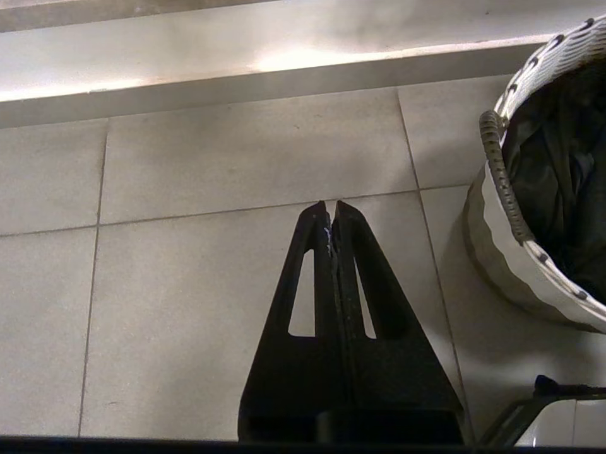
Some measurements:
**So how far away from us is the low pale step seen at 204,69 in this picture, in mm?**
741 mm

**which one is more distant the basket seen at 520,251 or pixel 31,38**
Pixel 31,38

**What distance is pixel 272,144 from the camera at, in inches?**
30.6 in

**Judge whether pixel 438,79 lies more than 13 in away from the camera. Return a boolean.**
True

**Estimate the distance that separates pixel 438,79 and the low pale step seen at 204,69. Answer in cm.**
44.2 cm

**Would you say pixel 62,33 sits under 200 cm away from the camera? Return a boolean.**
True

